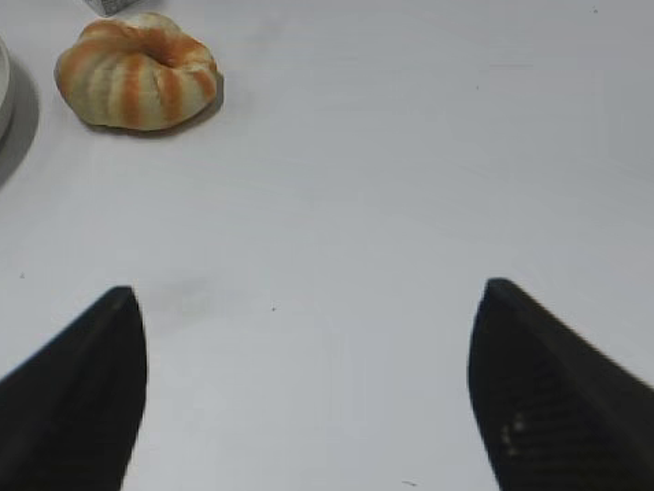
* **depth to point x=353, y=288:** 35.1cm
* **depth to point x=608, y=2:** 45.4cm
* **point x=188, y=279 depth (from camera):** 36.2cm
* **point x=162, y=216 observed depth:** 38.4cm
